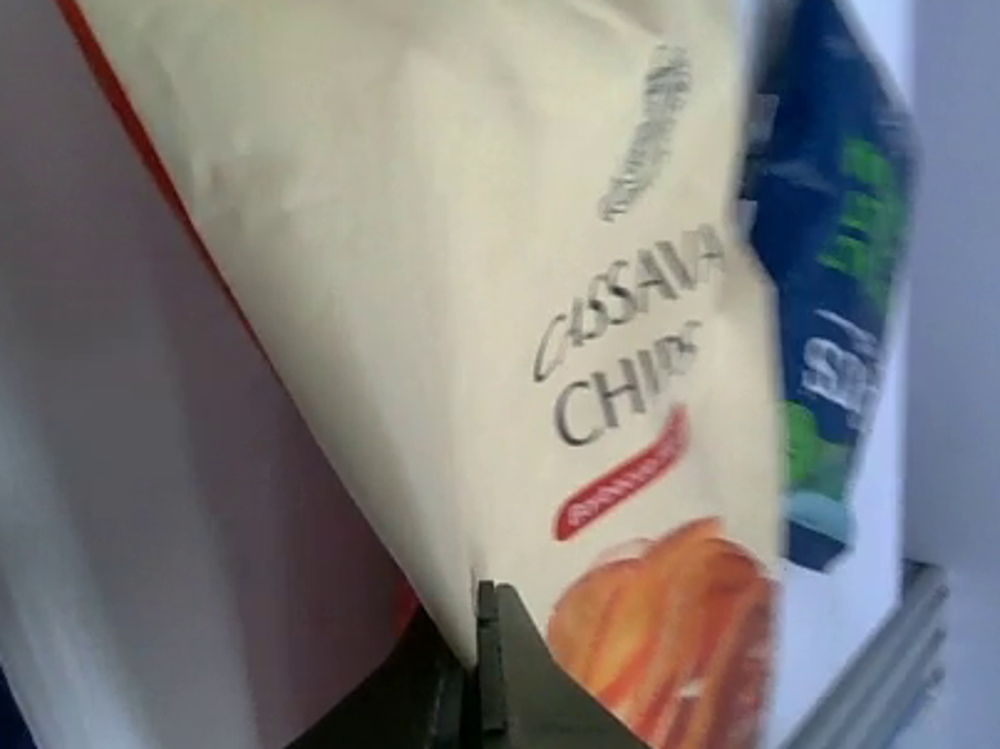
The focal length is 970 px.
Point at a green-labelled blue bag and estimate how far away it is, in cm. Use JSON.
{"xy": [837, 256], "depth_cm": 32.9}
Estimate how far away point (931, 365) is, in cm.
54.1
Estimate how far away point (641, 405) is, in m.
0.197
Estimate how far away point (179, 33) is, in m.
0.114
